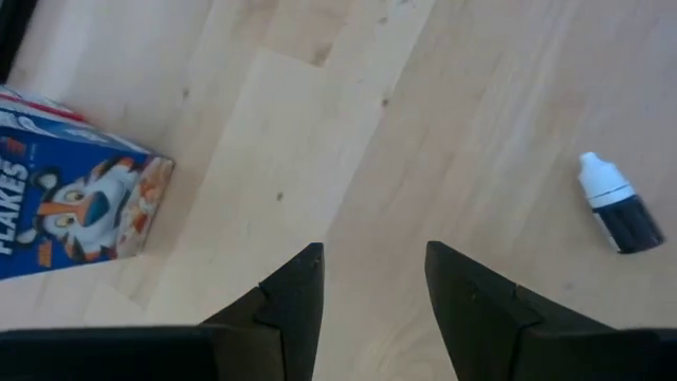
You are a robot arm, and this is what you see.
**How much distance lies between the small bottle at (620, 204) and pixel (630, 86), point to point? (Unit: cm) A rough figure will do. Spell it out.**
six centimetres

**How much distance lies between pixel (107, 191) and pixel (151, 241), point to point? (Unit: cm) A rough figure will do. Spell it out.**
six centimetres

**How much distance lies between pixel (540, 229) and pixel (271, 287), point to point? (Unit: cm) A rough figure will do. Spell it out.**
fifteen centimetres

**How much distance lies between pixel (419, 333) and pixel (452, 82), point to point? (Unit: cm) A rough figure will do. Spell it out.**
fourteen centimetres

